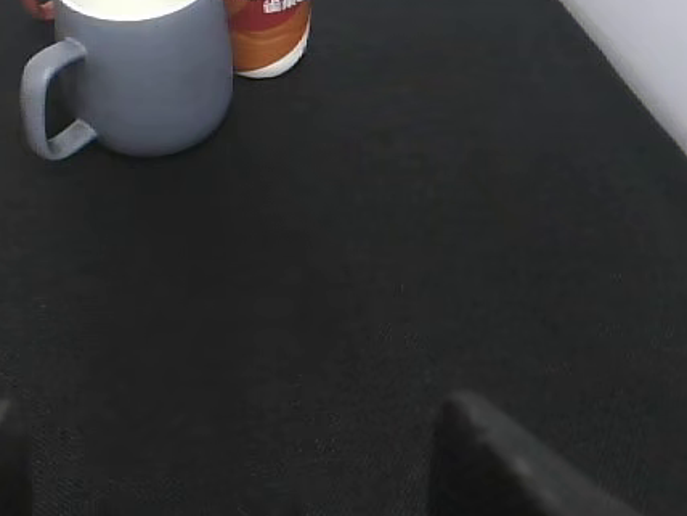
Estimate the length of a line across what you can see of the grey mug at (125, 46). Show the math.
Actual span ≈ 8.1 cm
Edge pixels: (43, 50), (229, 43)
Span in pixels = √((229 - 43)² + (50 - 43)²) = 186 px
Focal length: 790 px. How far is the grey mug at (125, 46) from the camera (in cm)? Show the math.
Depth = focal length × actual span / span in pixels = 790 × 8.1 / 186 = 34.4 cm
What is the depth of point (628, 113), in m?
0.359
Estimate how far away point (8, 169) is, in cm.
35.8
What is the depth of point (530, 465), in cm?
8.9
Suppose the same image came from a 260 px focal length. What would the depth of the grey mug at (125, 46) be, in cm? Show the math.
Depth = focal length × actual span / span in pixels = 260 × 8.1 / 186 = 11.3 cm
